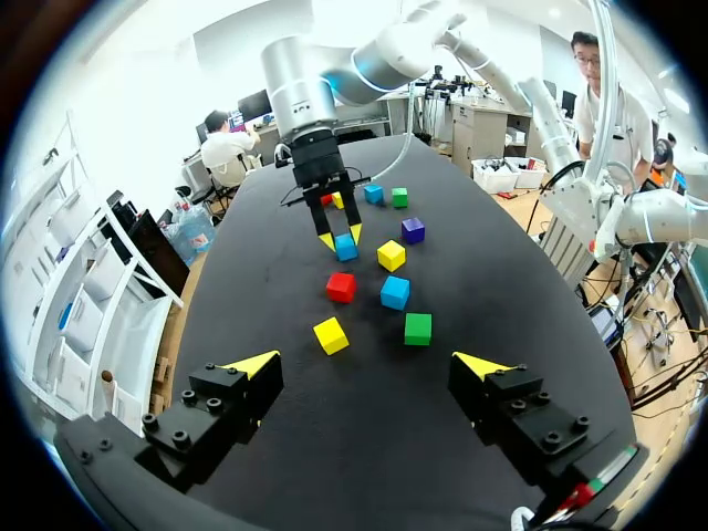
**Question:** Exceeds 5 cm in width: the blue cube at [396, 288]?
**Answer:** no

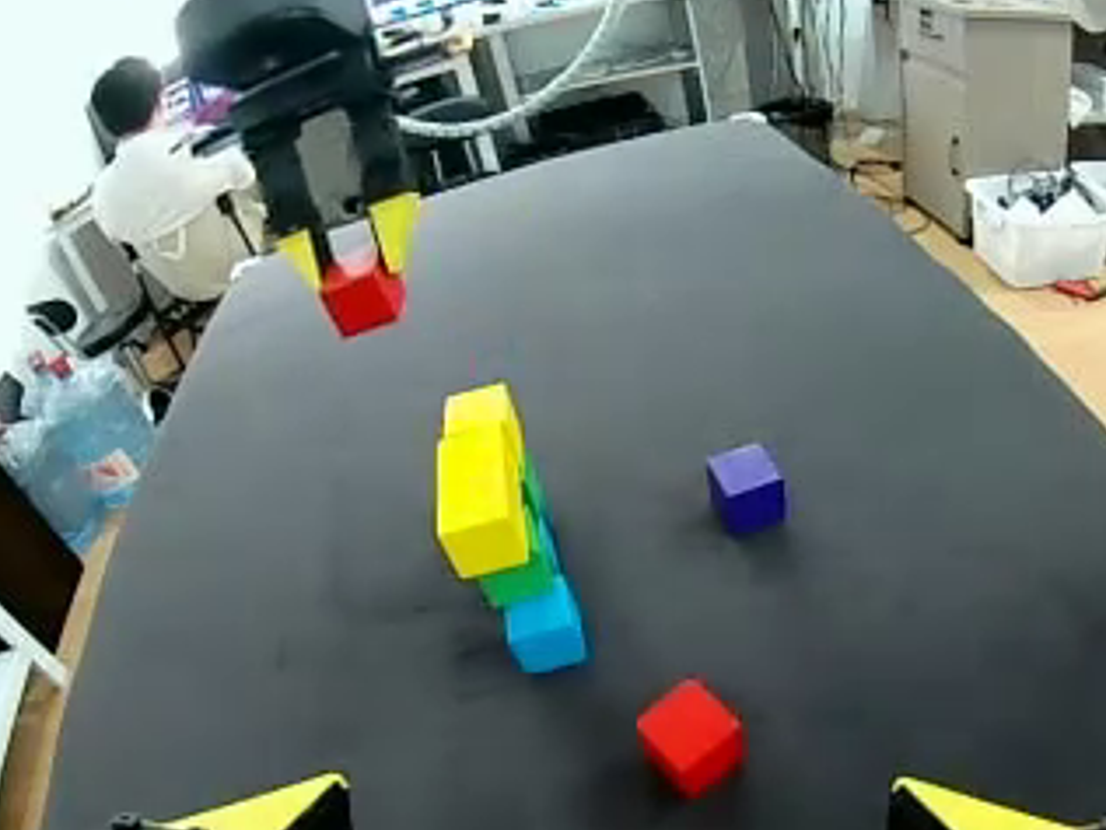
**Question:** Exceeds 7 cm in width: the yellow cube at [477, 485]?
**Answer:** no

